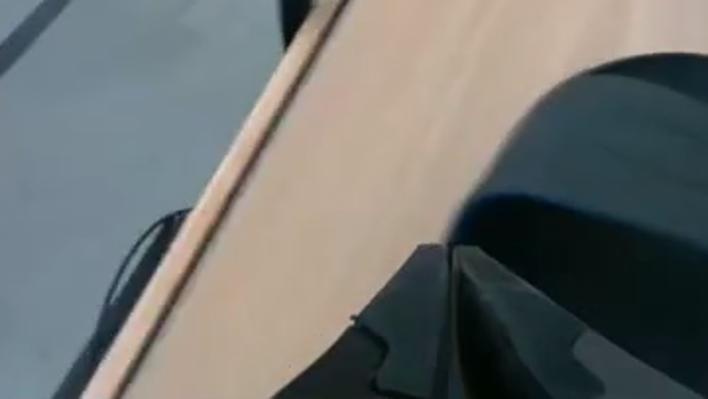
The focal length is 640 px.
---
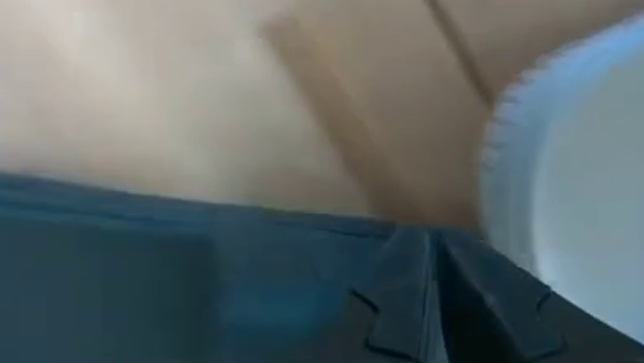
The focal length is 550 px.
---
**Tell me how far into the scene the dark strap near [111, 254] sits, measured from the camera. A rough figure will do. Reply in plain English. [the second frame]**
Measured from the camera, the dark strap near [111, 254] is 163 millimetres away.

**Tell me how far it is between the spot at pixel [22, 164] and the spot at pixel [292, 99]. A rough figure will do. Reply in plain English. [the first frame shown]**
The Euclidean distance from the spot at pixel [22, 164] to the spot at pixel [292, 99] measures 1092 millimetres.

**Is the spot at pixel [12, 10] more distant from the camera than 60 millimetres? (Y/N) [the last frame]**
Y.

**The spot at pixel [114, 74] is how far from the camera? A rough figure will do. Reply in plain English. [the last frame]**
Along the camera's viewing axis, the spot at pixel [114, 74] is 156 millimetres out.

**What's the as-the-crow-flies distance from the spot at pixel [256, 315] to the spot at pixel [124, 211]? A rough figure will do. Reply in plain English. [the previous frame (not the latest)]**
Measured in 3D, the distance from the spot at pixel [256, 315] to the spot at pixel [124, 211] is 997 millimetres.

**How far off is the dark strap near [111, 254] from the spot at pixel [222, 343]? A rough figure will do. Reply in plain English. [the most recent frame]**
From the spot at pixel [222, 343] to the dark strap near [111, 254] it is 40 millimetres.

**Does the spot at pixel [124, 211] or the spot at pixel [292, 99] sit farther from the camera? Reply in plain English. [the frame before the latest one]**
Of the spot at pixel [124, 211] and the spot at pixel [292, 99], the one farther from the camera is the spot at pixel [124, 211].

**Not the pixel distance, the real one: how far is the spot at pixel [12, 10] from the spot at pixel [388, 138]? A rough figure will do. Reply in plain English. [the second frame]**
Measured point to point, the spot at pixel [12, 10] and the spot at pixel [388, 138] are 106 millimetres apart.

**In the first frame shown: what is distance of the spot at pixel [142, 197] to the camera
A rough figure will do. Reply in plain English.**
The distance from the camera to the spot at pixel [142, 197] comes out to 1234 millimetres.

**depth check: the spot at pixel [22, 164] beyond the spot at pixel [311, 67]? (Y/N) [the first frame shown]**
Y.

